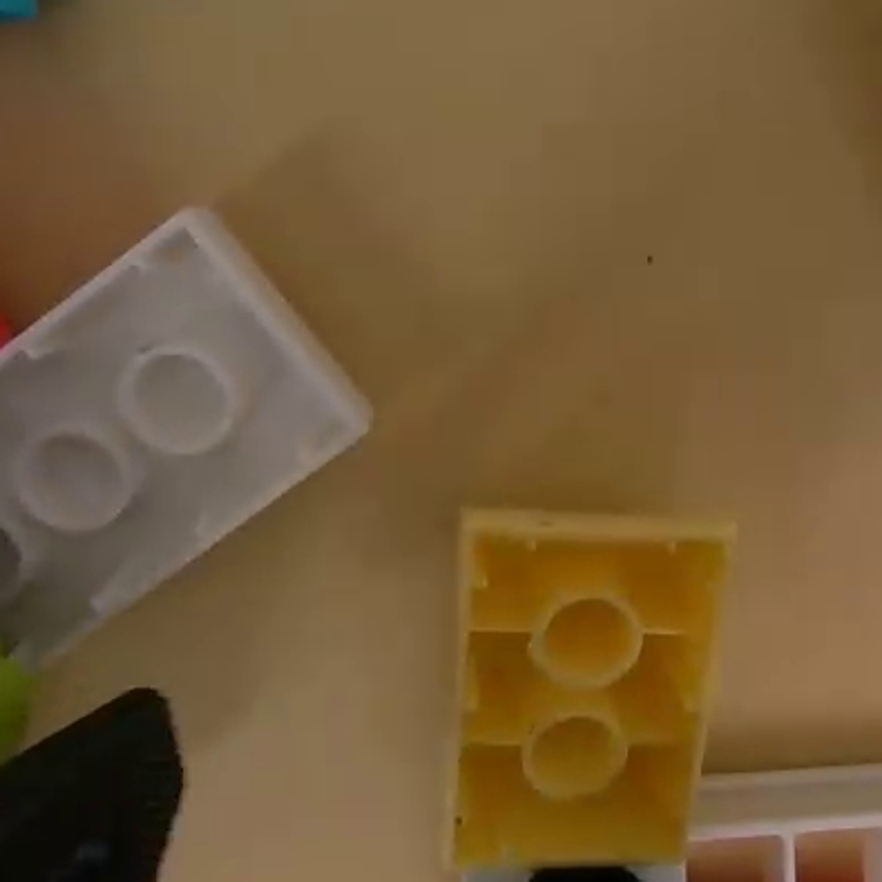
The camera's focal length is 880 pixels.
### Left/right offset of the white block with respect to the end effector? I need it in cm.
5.1 cm to the left

### How far forward, along the gripper's axis, is the white block from the tips of the jaws? I need it in cm.
2.2 cm

### Compute the up-down displacement of the white block from the gripper's pointing axis in the gripper's own frame. I need it in cm.
2.6 cm up

